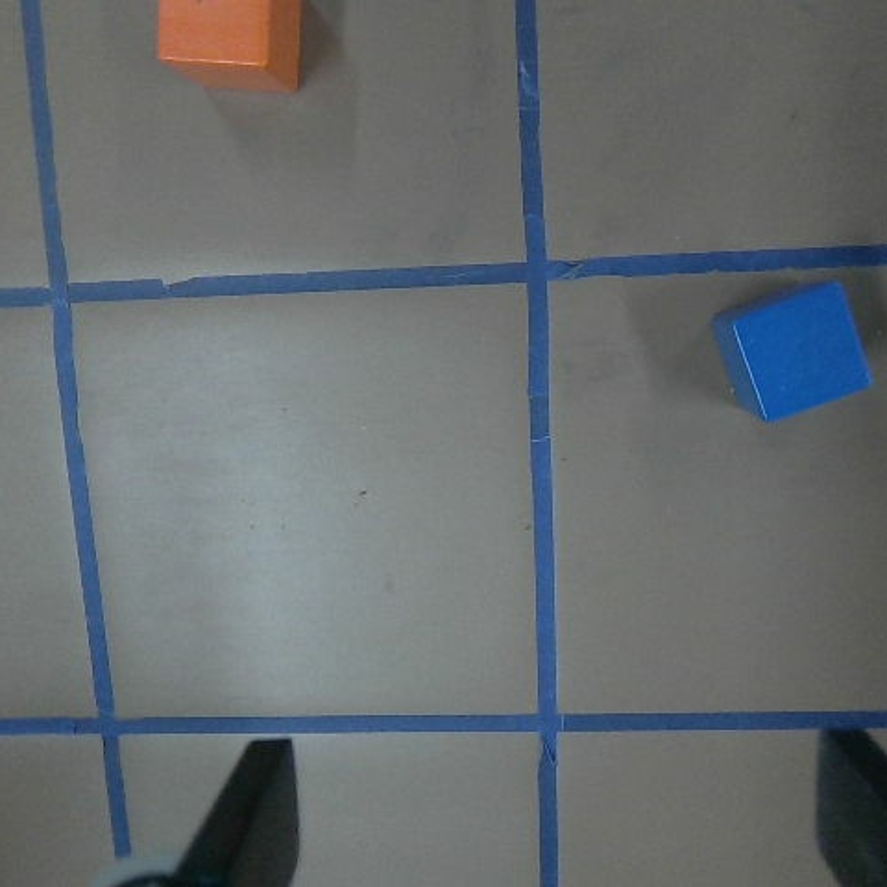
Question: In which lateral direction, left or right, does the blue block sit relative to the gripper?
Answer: right

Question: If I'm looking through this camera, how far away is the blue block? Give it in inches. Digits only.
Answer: 15

